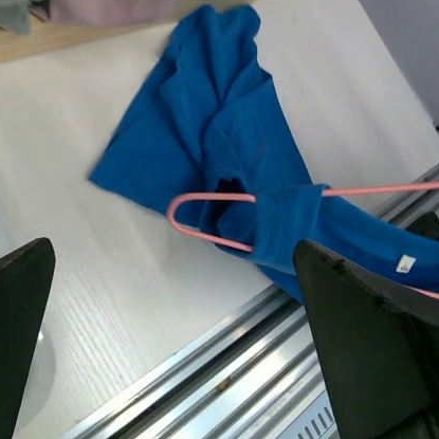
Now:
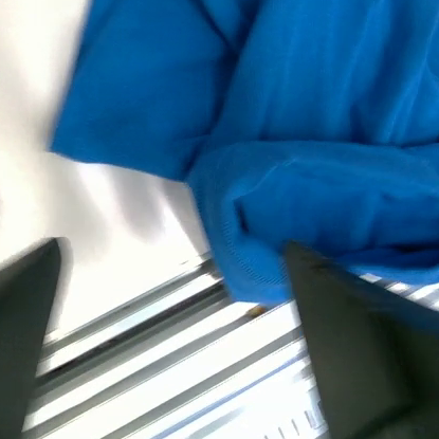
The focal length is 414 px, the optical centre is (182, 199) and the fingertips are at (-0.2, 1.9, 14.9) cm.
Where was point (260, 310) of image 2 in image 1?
[226, 384]
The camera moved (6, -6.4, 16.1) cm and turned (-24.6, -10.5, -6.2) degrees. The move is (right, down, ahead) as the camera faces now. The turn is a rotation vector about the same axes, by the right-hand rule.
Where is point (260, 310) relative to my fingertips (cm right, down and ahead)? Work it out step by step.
Same point in image 1: (226, 384)
Lens distortion: small
Corrected for the turn = (226, 384) rotated by (24.6, 10.5, 6.2) degrees = (288, 205)
Shift in y = 205 - 310 = -105 px
Pixels from centre = 205 - 199 = 6 px
Depth = (focal length * move down - pixels from centre * move ahead) / shift = (414 * (-6.4) - 6 * 16.1) / (-105) = (-2649.6 - 96.6) / (-105) = -2746.2 / (-105) = 26.2 cm
Right of the camera = (x - centre x) * depth / focal length = (260 - 182) * 26.2 / 414 = 4.9 cm
Down from the camera = (y - centre y) * depth / focal length = (310 - 199) * 26.2 / 414 = 7.0 cm
From the fingertips = (right, down, depth) - fingertips = (4.9, 7.0, 26.2) - (-0.2, 1.9, 14.9) = (5.1, 5.1, 11.3) cm
If I closed now, would that point be between the fingertips? no
